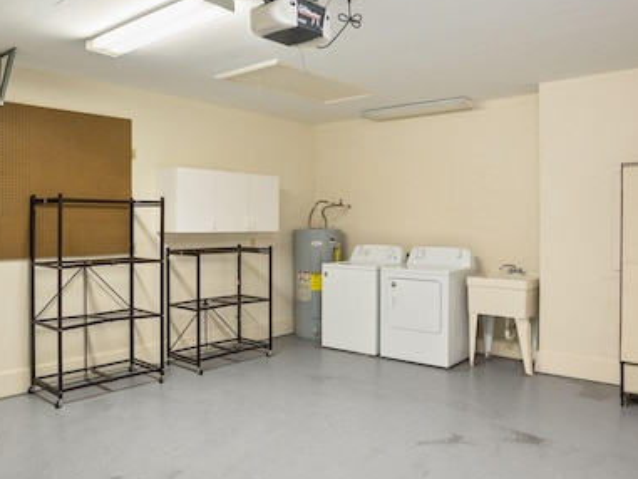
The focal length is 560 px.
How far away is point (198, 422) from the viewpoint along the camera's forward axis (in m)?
3.61

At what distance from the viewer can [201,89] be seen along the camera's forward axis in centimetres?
495

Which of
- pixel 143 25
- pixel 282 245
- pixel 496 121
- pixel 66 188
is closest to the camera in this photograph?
pixel 143 25

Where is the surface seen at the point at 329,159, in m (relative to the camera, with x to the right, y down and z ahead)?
(0.12, -0.97, 6.72)

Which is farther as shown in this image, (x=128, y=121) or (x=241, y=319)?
(x=241, y=319)

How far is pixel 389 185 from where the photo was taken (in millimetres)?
6224

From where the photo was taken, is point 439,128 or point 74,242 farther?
point 439,128

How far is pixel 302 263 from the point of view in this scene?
245 inches

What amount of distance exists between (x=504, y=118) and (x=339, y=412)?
3.24 metres

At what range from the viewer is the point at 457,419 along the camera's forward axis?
372 centimetres

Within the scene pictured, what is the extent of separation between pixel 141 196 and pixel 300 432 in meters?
2.65

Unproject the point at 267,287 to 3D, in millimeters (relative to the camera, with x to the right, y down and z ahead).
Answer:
(-586, 534, 6247)

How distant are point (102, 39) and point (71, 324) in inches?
89.6

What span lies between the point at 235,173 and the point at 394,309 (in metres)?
2.01

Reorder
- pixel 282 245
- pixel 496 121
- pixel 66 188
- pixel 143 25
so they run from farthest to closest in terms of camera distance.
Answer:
pixel 282 245
pixel 496 121
pixel 66 188
pixel 143 25

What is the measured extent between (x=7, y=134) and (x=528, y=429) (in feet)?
13.8

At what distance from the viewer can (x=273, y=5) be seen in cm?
235

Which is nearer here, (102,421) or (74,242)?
(102,421)

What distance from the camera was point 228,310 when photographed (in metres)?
5.80

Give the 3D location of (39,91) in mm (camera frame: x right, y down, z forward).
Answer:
(-2189, -1160, 4289)

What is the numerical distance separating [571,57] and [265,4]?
2499 millimetres

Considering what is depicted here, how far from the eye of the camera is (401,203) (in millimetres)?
6157

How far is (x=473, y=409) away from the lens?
3922 millimetres
